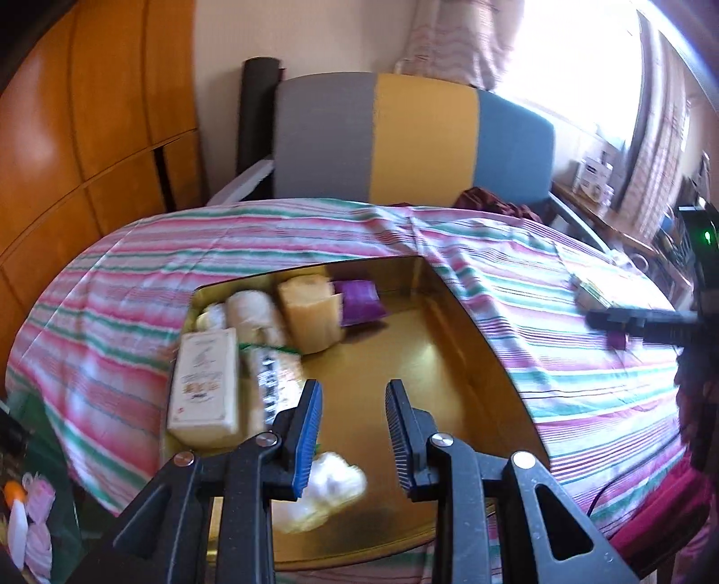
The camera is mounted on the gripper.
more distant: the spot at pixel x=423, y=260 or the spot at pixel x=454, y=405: The spot at pixel x=423, y=260.
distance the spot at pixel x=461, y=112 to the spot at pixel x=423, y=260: 85 cm.
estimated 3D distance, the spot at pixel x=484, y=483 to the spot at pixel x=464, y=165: 105 cm.
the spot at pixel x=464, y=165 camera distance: 85 cm.
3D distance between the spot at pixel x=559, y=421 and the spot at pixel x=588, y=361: 13 cm.
